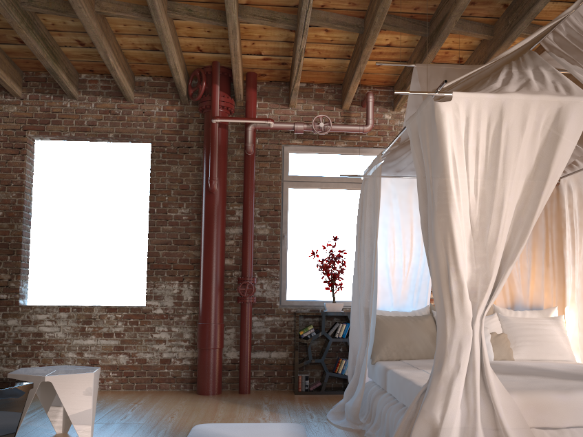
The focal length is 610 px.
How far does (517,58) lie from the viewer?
3963 millimetres

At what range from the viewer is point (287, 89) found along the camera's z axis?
22.4 ft

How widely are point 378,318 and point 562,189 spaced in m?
2.09

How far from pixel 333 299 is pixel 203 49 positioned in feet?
9.31

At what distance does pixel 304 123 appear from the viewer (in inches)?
252

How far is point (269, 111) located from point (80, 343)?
126 inches

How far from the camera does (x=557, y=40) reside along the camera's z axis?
151 inches

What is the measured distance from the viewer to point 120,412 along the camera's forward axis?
5162mm

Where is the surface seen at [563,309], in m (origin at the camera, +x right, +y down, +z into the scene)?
(2.50, 0.83, 5.43)

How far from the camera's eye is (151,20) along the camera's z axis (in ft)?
17.5

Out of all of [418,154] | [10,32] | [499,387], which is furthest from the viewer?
[10,32]

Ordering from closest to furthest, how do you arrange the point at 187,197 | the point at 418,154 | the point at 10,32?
1. the point at 418,154
2. the point at 10,32
3. the point at 187,197

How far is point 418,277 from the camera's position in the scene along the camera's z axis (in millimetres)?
5340

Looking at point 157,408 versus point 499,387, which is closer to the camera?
point 499,387

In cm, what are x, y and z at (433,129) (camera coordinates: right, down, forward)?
(76, -47, 326)

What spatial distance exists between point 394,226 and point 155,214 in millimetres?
2658

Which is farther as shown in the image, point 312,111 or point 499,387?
point 312,111

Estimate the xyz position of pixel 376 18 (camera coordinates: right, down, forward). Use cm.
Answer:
(67, -158, 487)

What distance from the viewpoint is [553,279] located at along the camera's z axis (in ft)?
17.9

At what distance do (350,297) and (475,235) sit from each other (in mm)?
3560

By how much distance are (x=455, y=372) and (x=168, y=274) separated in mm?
4100

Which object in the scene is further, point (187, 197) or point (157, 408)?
point (187, 197)

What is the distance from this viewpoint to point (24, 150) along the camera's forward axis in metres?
6.60
